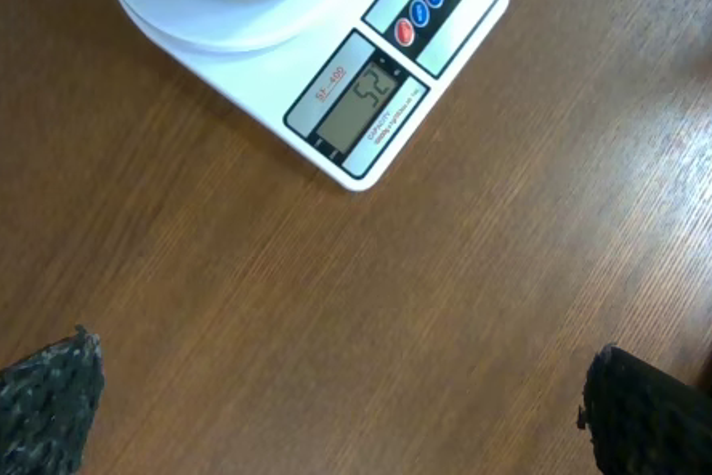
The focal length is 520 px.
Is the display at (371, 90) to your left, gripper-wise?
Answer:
no
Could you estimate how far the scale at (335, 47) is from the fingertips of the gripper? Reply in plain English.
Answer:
Straight-line range from the fingertips to the scale at (335, 47): 22.7cm.
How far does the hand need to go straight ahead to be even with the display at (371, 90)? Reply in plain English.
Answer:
Counting only the direction the gripper points, the display at (371, 90) is ahead of the jaw tips by 21.7cm.
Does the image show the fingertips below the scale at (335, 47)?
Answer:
Yes.
